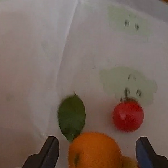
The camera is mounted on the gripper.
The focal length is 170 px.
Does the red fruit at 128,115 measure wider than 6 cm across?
No
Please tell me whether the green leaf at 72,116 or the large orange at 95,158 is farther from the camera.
That's the green leaf.
